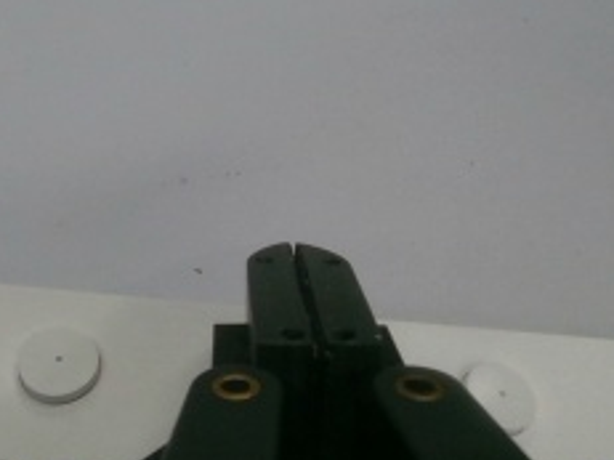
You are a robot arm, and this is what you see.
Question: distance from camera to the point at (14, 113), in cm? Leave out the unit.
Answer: 18.1

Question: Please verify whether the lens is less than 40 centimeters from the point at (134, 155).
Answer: yes

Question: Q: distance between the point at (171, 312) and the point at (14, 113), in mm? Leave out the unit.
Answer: 112

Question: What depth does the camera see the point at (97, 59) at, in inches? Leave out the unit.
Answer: 8.2

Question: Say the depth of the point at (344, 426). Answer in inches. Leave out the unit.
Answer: 3.0

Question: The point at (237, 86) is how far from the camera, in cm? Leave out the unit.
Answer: 21.6

